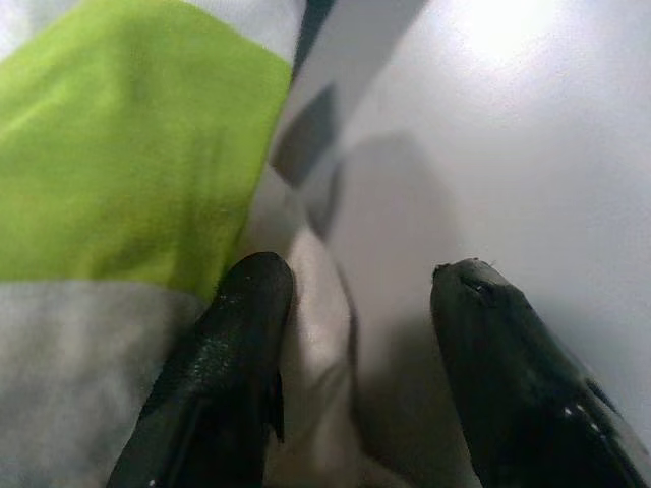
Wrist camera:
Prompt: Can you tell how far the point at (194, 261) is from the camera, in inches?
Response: 3.1 inches

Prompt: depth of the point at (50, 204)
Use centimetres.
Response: 6.5 centimetres

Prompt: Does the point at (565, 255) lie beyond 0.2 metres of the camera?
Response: Nope

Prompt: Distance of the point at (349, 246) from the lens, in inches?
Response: 5.0 inches

